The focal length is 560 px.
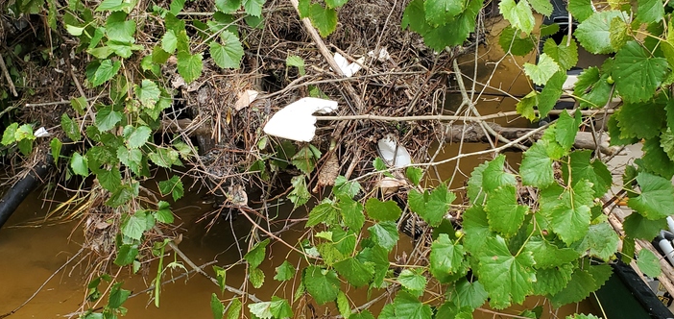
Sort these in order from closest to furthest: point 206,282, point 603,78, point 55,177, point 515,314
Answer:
point 603,78 < point 515,314 < point 206,282 < point 55,177

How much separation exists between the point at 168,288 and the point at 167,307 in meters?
0.13

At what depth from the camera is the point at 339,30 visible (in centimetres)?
259

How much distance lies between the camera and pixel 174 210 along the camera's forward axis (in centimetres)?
341

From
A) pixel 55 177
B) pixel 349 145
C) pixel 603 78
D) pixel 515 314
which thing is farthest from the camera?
pixel 55 177

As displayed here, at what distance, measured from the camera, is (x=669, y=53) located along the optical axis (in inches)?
40.2

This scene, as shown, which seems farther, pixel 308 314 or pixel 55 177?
pixel 55 177

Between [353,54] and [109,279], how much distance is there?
1.37 metres

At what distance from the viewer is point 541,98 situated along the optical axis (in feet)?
4.25

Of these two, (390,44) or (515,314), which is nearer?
(515,314)

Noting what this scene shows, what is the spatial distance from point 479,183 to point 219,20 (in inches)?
39.9

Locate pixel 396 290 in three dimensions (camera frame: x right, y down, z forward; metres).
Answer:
(0.22, 0.50, 2.13)

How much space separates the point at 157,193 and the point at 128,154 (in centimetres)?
185

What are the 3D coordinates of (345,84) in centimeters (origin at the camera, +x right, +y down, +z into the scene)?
(3, -30, 228)

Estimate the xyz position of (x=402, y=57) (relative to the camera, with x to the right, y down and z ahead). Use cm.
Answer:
(29, -46, 253)

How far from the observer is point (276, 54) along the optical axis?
2616mm

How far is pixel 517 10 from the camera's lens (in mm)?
1272

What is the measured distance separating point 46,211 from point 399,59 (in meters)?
2.50

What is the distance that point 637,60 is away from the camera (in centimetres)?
104

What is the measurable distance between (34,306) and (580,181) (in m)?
2.76

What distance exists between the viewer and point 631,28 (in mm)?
1083

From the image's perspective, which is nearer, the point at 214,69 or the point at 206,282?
the point at 214,69

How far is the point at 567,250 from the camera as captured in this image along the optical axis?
1117mm
